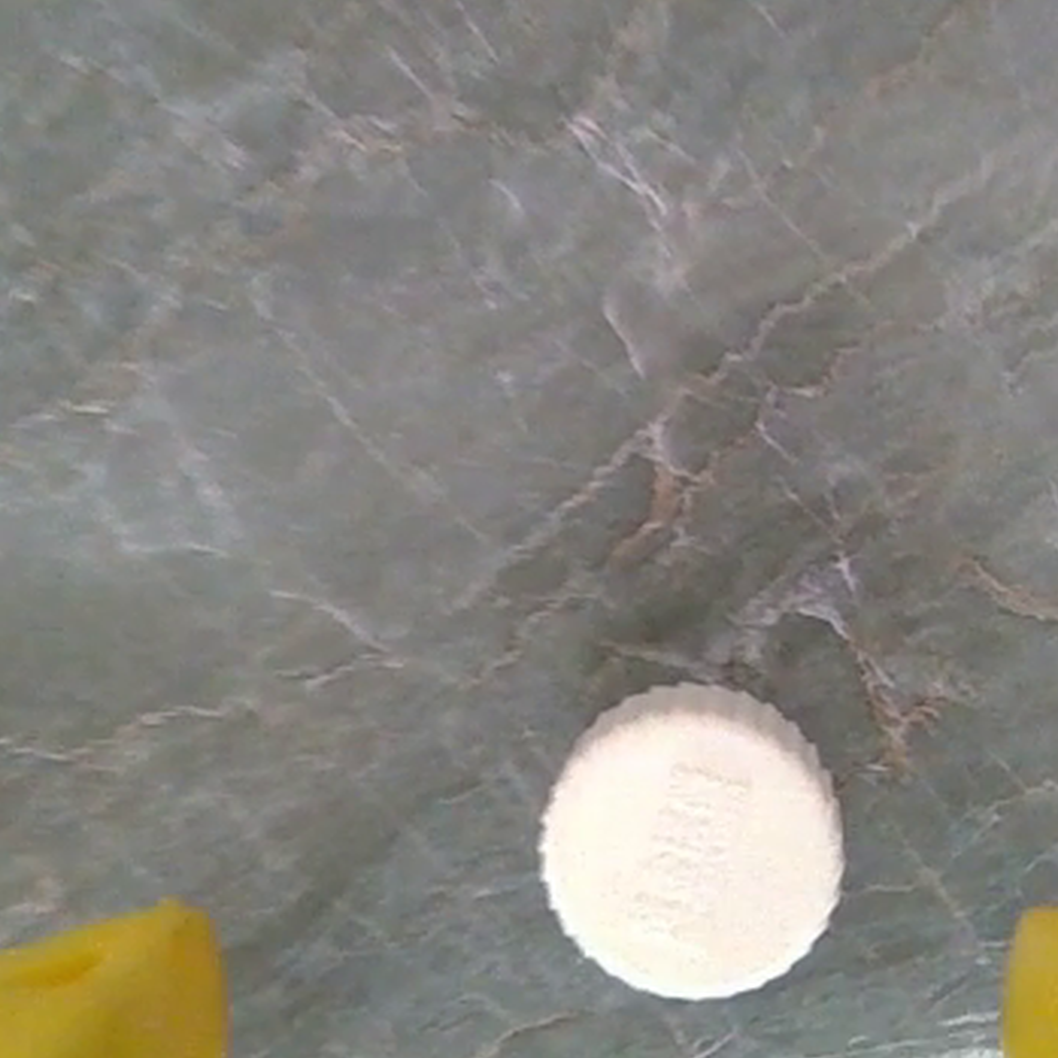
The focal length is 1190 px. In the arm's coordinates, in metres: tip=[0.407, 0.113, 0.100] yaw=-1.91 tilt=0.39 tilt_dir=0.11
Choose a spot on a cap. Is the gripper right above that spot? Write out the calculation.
Cap: at (689, 844)
Spot straight below the gripper: (701, 735)
Gap right in the picture ≈ -0.001 m
Gap up in the picture ≈ -0.015 m
Picture right, in the arm's axes = (cos(yaw), sin(yaw)) = (cos(-1.91), sin(-1.91)) = (-0.333, -0.943)
Picture up, in the arm's axes = (-sin(yaw), cos(yaw)) = (0.943, -0.333)
Move = gap right × picture right + gap up × picture up = -0.001 × (-0.333, -0.943) + (-0.015) × (0.943, -0.333) = (-0.014, 0.006) m
Goal = tip + move = (0.407, 0.113) + (-0.014, 0.006) = (0.393, 0.119) m
Distance to move = √((-0.014)² + 0.006²) = 0.015 m
Lined up (within 0.02 m)? 0.015 < 0.02, so yes
